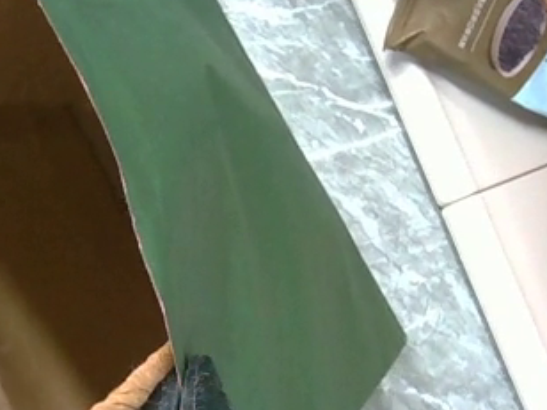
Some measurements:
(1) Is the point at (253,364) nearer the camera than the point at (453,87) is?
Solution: yes
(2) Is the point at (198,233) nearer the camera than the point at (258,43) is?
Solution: yes
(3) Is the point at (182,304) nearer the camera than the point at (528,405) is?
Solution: yes
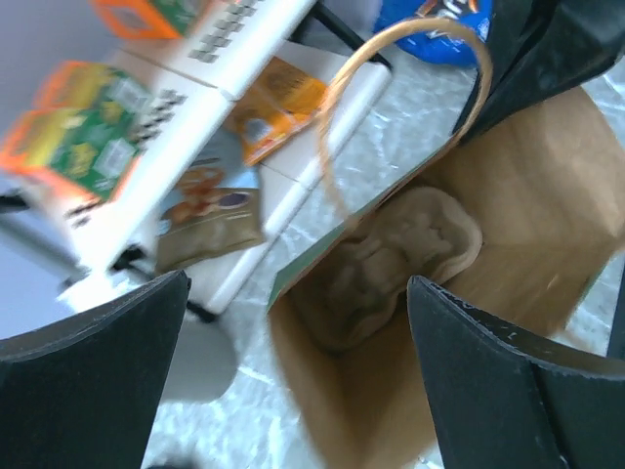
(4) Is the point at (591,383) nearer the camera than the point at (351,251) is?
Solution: yes
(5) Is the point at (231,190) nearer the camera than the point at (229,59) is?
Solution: no
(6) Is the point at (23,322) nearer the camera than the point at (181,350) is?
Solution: no
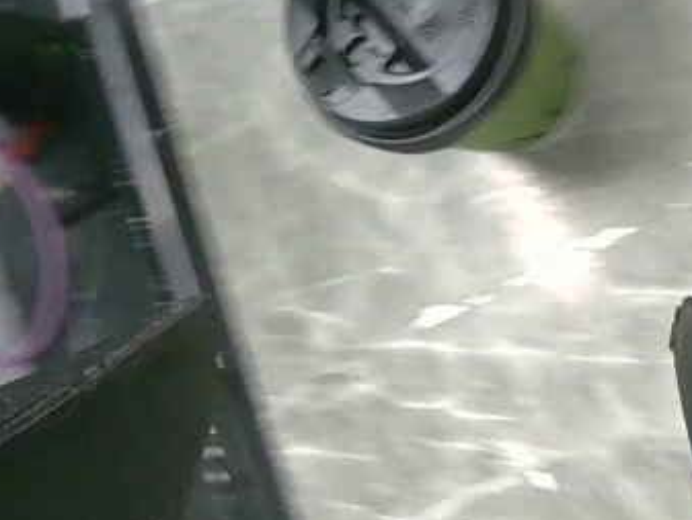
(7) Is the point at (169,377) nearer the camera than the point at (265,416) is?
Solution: yes
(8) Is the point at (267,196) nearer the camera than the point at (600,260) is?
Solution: no
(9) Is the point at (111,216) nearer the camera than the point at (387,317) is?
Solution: no
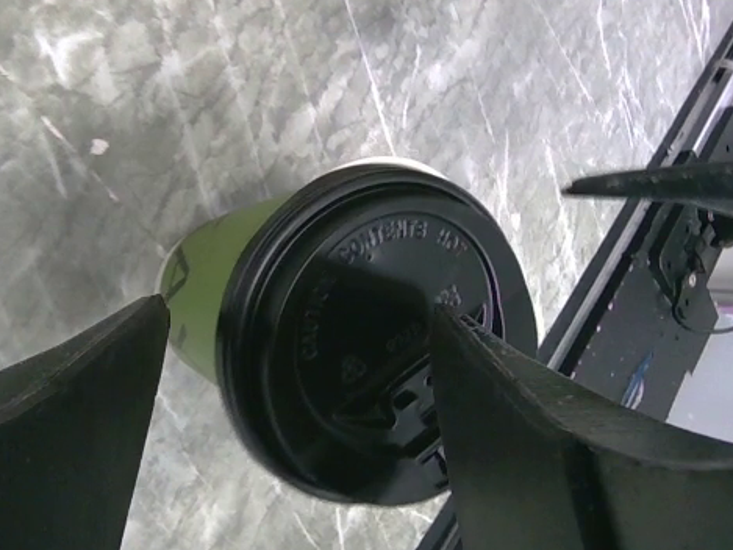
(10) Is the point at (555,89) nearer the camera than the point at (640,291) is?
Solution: yes
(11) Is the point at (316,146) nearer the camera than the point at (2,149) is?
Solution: no
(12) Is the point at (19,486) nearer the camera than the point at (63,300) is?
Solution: yes
